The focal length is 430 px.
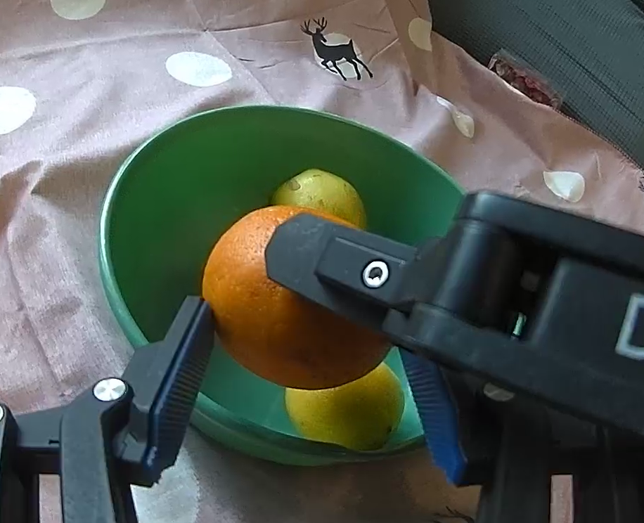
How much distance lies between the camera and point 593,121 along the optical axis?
20.57 inches

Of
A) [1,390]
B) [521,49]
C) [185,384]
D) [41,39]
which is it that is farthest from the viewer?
[521,49]

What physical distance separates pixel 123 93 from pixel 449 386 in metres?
0.349

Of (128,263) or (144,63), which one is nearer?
(128,263)

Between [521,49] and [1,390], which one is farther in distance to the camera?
[521,49]

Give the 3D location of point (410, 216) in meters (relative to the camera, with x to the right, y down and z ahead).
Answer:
(0.057, -0.028, 0.270)

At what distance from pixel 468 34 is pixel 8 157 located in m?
0.632

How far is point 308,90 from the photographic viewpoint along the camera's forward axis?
424 mm

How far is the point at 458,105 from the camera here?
1.805ft

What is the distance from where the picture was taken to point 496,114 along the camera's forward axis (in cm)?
55.4

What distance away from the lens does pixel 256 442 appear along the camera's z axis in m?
0.131

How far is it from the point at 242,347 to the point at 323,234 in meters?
0.041

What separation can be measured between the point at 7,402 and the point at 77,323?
5.7cm

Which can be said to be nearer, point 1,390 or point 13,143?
point 1,390

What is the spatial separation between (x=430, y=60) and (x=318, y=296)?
0.580 m

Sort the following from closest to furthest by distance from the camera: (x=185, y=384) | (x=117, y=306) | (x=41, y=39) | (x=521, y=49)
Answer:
(x=185, y=384) → (x=117, y=306) → (x=41, y=39) → (x=521, y=49)

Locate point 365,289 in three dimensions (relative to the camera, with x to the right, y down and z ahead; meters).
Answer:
(0.008, 0.005, 0.077)

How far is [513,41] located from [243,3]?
408mm

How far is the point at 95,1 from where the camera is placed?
1.193 feet

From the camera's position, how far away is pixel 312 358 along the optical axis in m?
0.109

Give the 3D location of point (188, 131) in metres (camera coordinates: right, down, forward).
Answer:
(-0.072, -0.068, 0.214)

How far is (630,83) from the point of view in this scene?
19.53 inches

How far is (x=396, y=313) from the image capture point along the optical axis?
73mm
